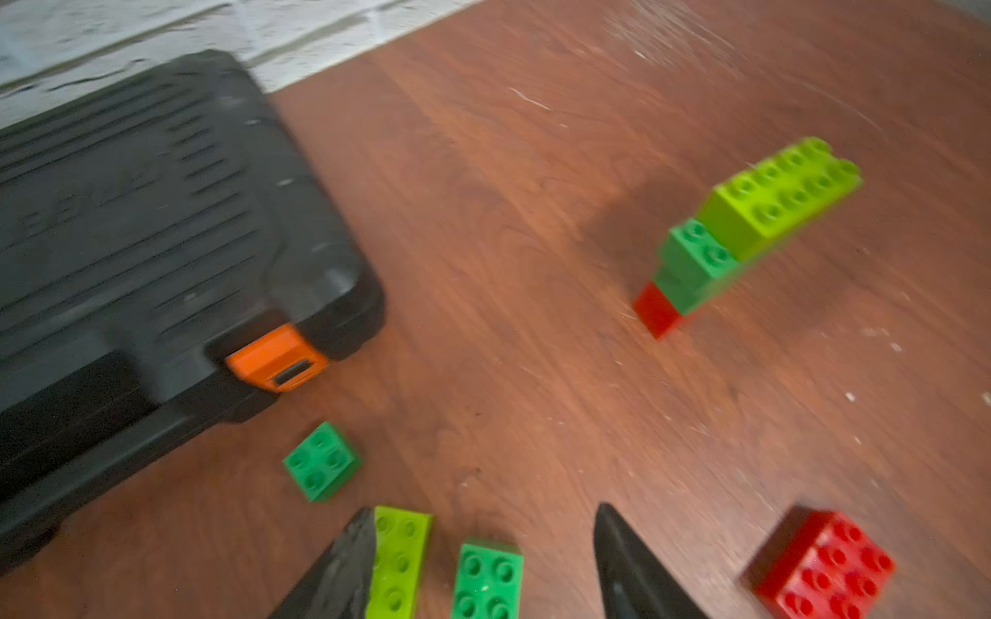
Would a small move of the gripper to the camera's right take it farther from the black toolcase?
yes
If a divider were set up midway between the dark green square brick at column 486, row 579 and the black toolcase, which compartment would the dark green square brick at column 486, row 579 end up in, from the camera's view: left or right?
right
If rows were numbered upward starting from the bottom edge, which of the black toolcase or the dark green square brick at column 486, row 579 would be in a higher-numbered row?
the black toolcase
Which is safer from a crop that removes the bottom part of the photo, the black toolcase or the lime oblong brick at column 400, row 564?
the black toolcase
